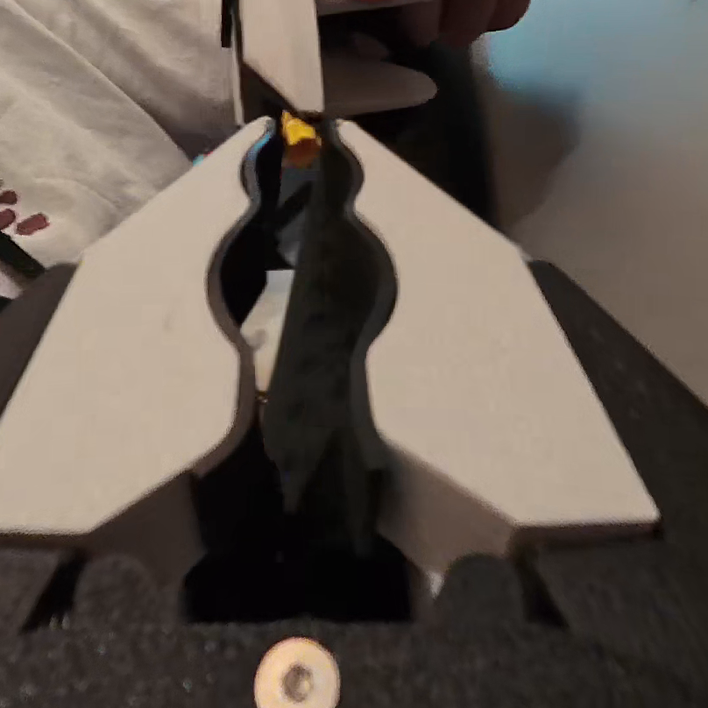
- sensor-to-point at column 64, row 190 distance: 0.337 m
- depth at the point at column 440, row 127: 0.310 m
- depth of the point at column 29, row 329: 0.084 m
